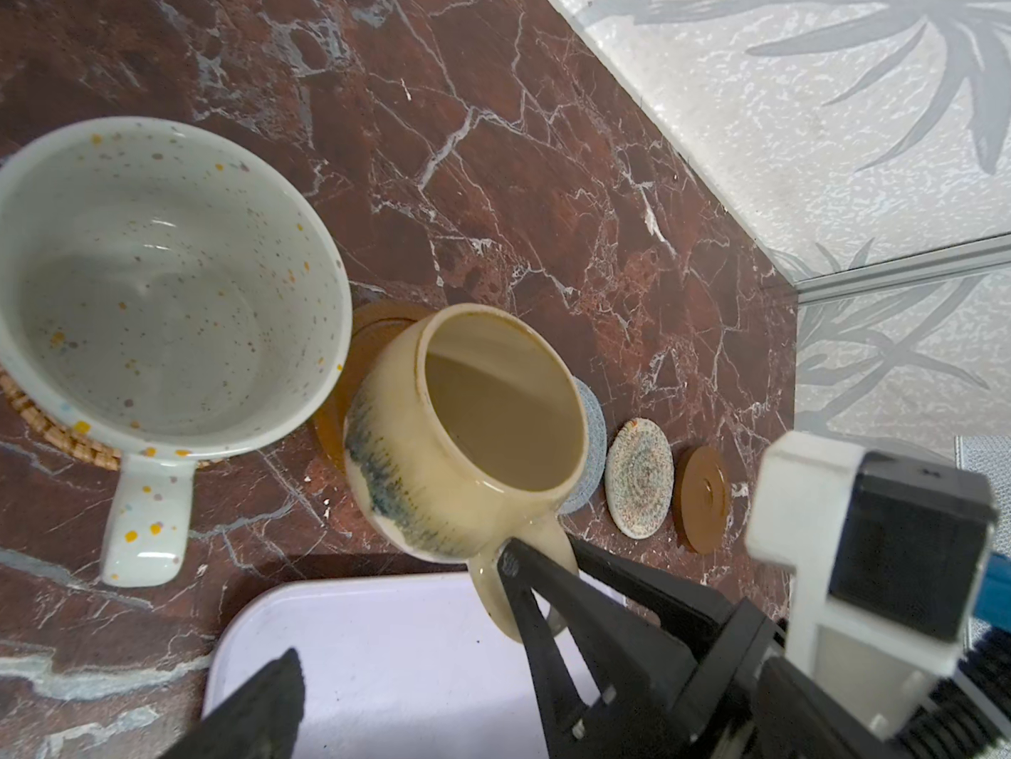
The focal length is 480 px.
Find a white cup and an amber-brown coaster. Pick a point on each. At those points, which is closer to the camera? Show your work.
White cup: pixel (156, 281), depth ≈ 20.4 cm
Amber-brown coaster: pixel (380, 319), depth ≈ 27.4 cm
Comparison: 20.4 < 27.4
Closer: white cup
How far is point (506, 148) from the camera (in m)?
0.362
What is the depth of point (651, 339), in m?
0.488
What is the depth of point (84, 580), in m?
0.193
